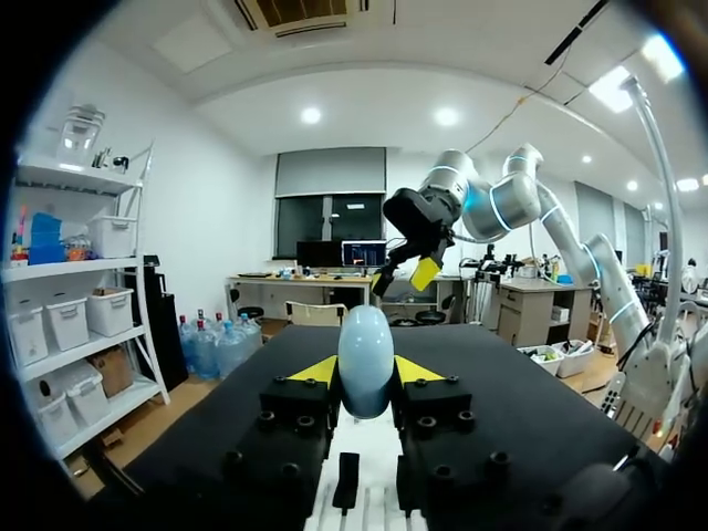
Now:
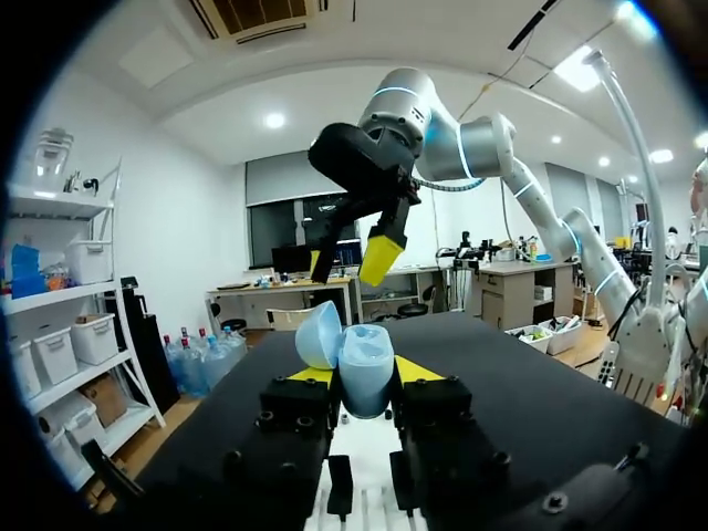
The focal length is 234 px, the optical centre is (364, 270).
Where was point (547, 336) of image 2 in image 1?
[558, 358]
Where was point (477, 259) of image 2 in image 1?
[499, 273]
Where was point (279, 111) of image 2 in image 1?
[316, 107]
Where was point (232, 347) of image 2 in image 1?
[247, 335]
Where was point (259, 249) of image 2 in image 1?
[284, 240]
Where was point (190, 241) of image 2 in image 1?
[216, 226]
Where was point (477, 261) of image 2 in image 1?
[499, 275]
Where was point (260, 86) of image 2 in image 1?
[297, 81]
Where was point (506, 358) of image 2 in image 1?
[516, 377]
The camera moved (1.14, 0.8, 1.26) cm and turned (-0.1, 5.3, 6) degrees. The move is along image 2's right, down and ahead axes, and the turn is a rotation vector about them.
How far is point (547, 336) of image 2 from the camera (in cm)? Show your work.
Same point in image 1: (558, 358)
Lens distortion: too large to triangulate
Estimated depth ≈ 130.8 cm
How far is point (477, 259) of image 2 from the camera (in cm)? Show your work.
Same point in image 1: (499, 273)
Lens distortion: too large to triangulate
Estimated depth ≈ 202.2 cm
